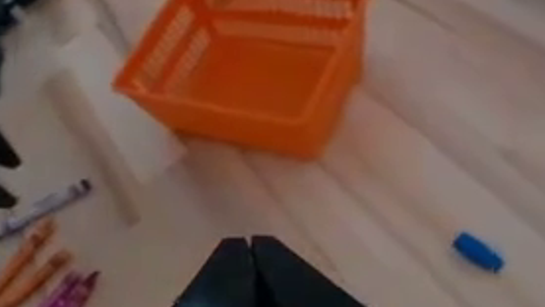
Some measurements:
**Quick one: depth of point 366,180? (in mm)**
Approx. 396mm

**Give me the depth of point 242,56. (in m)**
Approx. 0.48m

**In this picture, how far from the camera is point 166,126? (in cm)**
Approx. 47cm

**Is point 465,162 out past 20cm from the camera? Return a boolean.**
True

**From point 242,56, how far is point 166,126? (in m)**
Approx. 0.08m

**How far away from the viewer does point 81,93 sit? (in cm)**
Approx. 53cm

